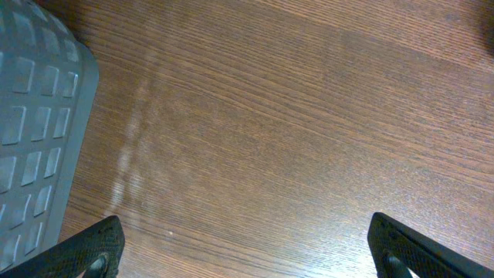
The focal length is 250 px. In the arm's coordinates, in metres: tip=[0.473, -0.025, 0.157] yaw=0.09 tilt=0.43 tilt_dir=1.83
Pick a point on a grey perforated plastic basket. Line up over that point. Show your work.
Grey perforated plastic basket: at (49, 66)
Going straight down, the gripper lands at: (258, 166)
Offset right in the image ≈ -0.153 m
Offset up in the image ≈ 0.082 m
Image right, in the arm's axes = (cos(yaw), sin(yaw)) = (cos(0.09), sin(0.09)) = (0.996, 0.090)
Image up, in the arm's axes = (-sin(yaw), cos(yaw)) = (-0.090, 0.996)
Move = offset right × image right + offset up × image up = -0.153 × (0.996, 0.090) + 0.082 × (-0.090, 0.996) = (-0.160, 0.068) m
Goal = tip + move = (0.473, -0.025) + (-0.160, 0.068) = (0.313, 0.043) m
Length of the move = √((-0.160)² + 0.068²) = 0.174 m
Lined up already (within 0.02 m)? 0.174 ≥ 0.02, so no
